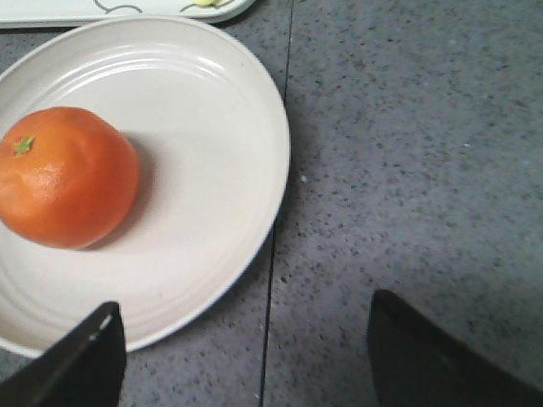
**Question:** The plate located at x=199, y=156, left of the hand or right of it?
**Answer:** left

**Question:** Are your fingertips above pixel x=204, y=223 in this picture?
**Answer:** no

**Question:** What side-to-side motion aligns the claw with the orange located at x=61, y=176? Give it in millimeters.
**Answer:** left 83 mm

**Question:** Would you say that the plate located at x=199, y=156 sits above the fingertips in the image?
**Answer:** yes

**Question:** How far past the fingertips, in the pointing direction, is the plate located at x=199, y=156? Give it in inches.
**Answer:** 6.2 in

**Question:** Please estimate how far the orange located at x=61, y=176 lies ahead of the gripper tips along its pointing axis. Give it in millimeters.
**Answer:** 104 mm

